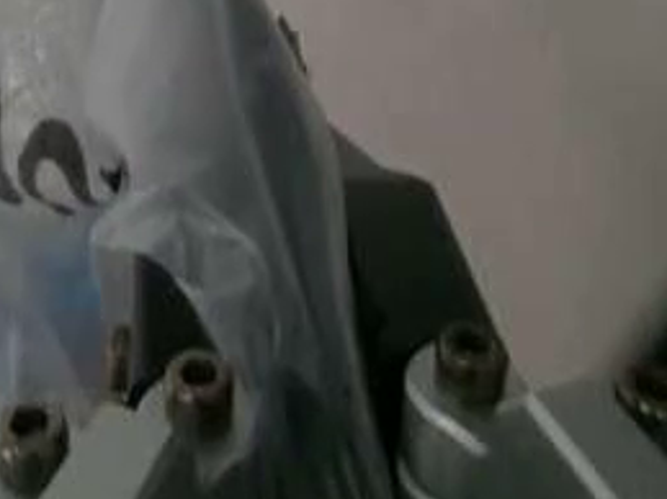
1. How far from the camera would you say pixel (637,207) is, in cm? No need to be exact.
~47 cm
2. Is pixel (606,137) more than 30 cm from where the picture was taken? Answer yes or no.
yes
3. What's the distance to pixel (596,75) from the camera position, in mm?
~439 mm
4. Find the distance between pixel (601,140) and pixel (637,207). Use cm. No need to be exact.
~4 cm
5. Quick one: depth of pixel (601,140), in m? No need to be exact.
~0.45 m
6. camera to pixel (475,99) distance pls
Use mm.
~429 mm
